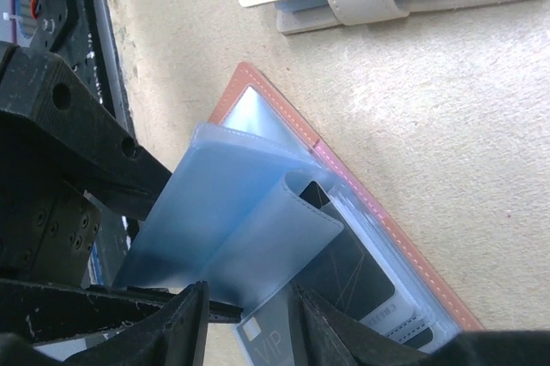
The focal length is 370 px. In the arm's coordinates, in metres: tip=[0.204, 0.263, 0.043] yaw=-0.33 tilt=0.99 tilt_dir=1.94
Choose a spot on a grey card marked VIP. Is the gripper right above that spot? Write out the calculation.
Grey card marked VIP: pixel (268, 347)
Spot straight below the gripper: (280, 291)
Error right in the image ≈ -0.011 m
Error up in the image ≈ -0.029 m
Image right, in the arm's axes = (cos(yaw), sin(yaw)) = (cos(-0.33), sin(-0.33)) = (0.946, -0.324)
Image up, in the arm's axes = (-sin(yaw), cos(yaw)) = (0.324, 0.946)
Move = error right × image right + error up × image up = -0.011 × (0.946, -0.324) + (-0.029) × (0.324, 0.946) = (-0.020, -0.024) m
Target = tip + move = (0.204, 0.263) + (-0.020, -0.024) = (0.184, 0.239) m
Length of the move = √((-0.020)² + (-0.024)²) = 0.031 m
Lined up (within 0.02 m)? 0.031 ≥ 0.02, so no
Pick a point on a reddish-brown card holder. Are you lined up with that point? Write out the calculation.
Reddish-brown card holder: pixel (396, 231)
Spot straight below the gripper: (280, 291)
Error right in the image ≈ 0.044 m
Error up in the image ≈ 0.028 m
Image right, in the arm's axes = (cos(yaw), sin(yaw)) = (cos(-0.33), sin(-0.33)) = (0.946, -0.324)
Image up, in the arm's axes = (-sin(yaw), cos(yaw)) = (0.324, 0.946)
Move = error right × image right + error up × image up = 0.044 × (0.946, -0.324) + 0.028 × (0.324, 0.946) = (0.051, 0.012) m
Target = tip + move = (0.204, 0.263) + (0.051, 0.012) = (0.255, 0.275) m
Length of the move = √(0.051² + 0.012²) = 0.052 m
Lined up (within 0.02 m)? 0.052 ≥ 0.02, so no
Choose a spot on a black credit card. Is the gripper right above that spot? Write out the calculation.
Black credit card: pixel (349, 266)
Spot straight below the gripper: (280, 291)
Error right in the image ≈ 0.033 m
Error up in the image ≈ 0.015 m
Image right, in the arm's axes = (cos(yaw), sin(yaw)) = (cos(-0.33), sin(-0.33)) = (0.946, -0.324)
Image up, in the arm's axes = (-sin(yaw), cos(yaw)) = (0.324, 0.946)
Move = error right × image right + error up × image up = 0.033 × (0.946, -0.324) + 0.015 × (0.324, 0.946) = (0.036, 0.003) m
Target = tip + move = (0.204, 0.263) + (0.036, 0.003) = (0.240, 0.266) m
Length of the move = √(0.036² + 0.003²) = 0.036 m
Lined up (within 0.02 m)? 0.036 ≥ 0.02, so no
